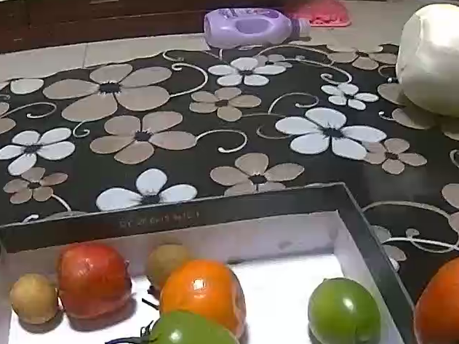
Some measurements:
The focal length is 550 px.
After the red fruit @ 91,281 and the green fruit @ 342,313 trade places, the green fruit @ 342,313 ends up on which side of where it started in the image, right or left? left
If you edit the photo so the green fruit @ 342,313 and the red fruit @ 91,281 trade places, would the green fruit @ 342,313 then be on the right or left of the red fruit @ 91,281? left
